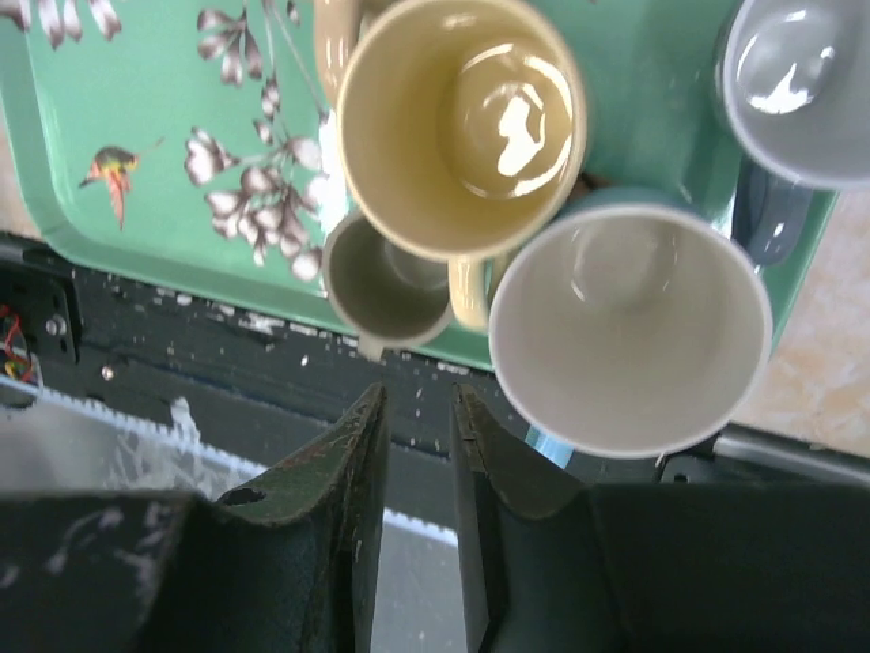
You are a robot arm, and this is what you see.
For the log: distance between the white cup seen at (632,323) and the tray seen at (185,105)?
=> 0.268 meters
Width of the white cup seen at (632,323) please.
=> 0.080 meters
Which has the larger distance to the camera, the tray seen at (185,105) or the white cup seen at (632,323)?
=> the tray
